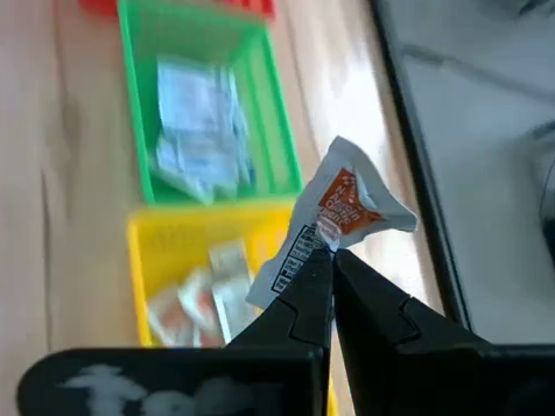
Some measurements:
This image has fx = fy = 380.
> Can you tell how far the spot at (x=491, y=70) is from the camera?
roughly 253.6 centimeters
> Can you tell how far the yellow bin @ (x=184, y=249) is from the camera?
roughly 28.3 centimeters
> Can you tell how far the spot at (x=246, y=277) is from the camera?
roughly 29.5 centimeters
> Can you tell how far the white-and-orange sachet @ (x=343, y=202) is from the camera?
roughly 11.3 centimeters
> Can you tell how far the spot at (x=13, y=181) is from the camera?
roughly 24.5 centimeters
> Can you tell how far the spot at (x=269, y=312) is from the camera?
roughly 6.9 centimeters
> Tell me the distance between the yellow bin @ (x=184, y=249) and the white-and-orange sachet @ (x=343, y=202).
roughly 19.4 centimeters
